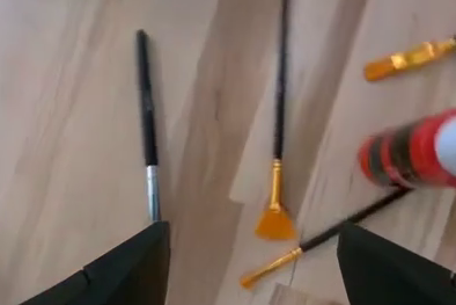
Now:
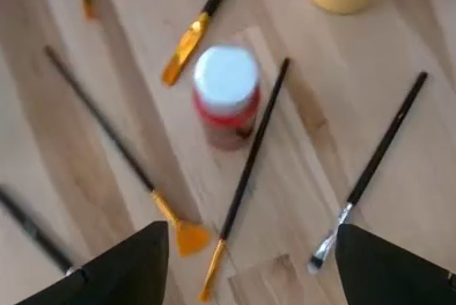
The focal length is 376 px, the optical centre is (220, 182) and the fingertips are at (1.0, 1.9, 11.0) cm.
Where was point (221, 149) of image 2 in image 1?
[364, 172]
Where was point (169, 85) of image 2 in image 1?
[367, 79]
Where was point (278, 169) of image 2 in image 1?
[395, 231]
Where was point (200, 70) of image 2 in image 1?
out of view
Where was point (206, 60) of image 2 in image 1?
out of view
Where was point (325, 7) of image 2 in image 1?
out of view
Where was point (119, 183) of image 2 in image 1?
[254, 125]
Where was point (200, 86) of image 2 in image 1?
out of view
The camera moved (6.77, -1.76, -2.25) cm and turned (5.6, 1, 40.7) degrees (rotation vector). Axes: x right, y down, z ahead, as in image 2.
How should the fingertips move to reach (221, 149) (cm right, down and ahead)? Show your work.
In image 1: (364, 172)
Lens distortion: small
Corrected for the turn = (364, 172) rotated by (-5.6, -1, -40.7) degrees = (327, 118)
Shift in x = 327 − 221 = 106 px
Pixels from centre = 327 − 220 = 107 px
Depth = (focal length × move right − pixels from centre × move ahead) ÷ shift = (376 × 6.77 − 107 × (-2.25)) ÷ 106 = (2545.52 − (-240.75)) ÷ 106 = 2786.27 ÷ 106 = 26.3 cm
Right of the camera = (x − centre x) × depth ÷ focal length = (221 − 220) × 26.3 ÷ 376 = 0.1 cm
Down from the camera = (y − centre y) × depth ÷ focal length = (149 − 182) × 26.3 ÷ 376 = -2.3 cm
Offset = (right, down, depth) − fingertips = (0.1, -2.3, 26.3) − (1.0, 1.9, 11.0) = (-0.9, -4.2, 15.3) cm
Between the fingers? no
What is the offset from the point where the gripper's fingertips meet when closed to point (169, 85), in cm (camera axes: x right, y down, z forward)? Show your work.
In image 1: (367, 79)
Lens distortion: small
Corrected for the turn = (367, 79) rotated by (-5.6, -1, -40.7) degrees = (269, 50)
Shift in x = 269 − 169 = 100 px
Pixels from centre = 269 − 220 = 49 px
Depth = (focal length × move right − pixels from centre × move ahead) ÷ shift = (376 × 6.77 − 49 × (-2.25)) ÷ 100 = (2545.52 − (-110.25)) ÷ 100 = 2655.77 ÷ 100 = 26.6 cm
Right of the camera = (x − centre x) × depth ÷ focal length = (169 − 220) × 26.6 ÷ 376 = -3.6 cm
Down from the camera = (y − centre y) × depth ÷ focal length = (85 − 182) × 26.6 ÷ 376 = -6.9 cm
Offset = (right, down, depth) − fingertips = (-3.6, -6.9, 26.6) − (1.0, 1.9, 11.0) = (-4.6, -8.8, 15.6) cm
Between the fingers? no
